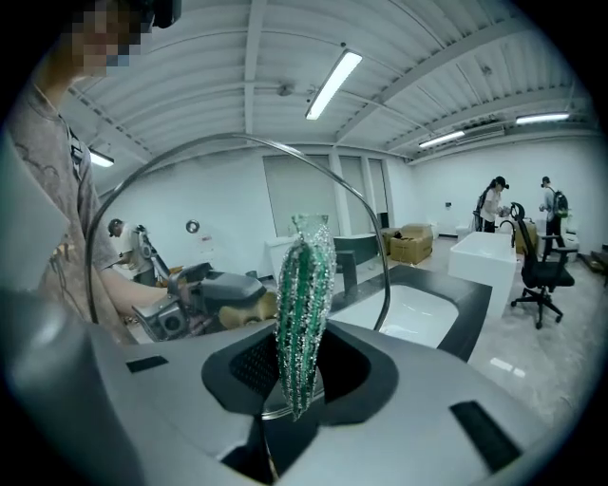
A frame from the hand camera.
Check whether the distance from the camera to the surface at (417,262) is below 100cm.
no
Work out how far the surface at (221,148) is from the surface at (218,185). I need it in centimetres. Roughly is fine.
74
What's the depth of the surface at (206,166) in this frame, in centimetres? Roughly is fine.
228
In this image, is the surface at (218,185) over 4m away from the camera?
no
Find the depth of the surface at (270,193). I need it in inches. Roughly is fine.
112
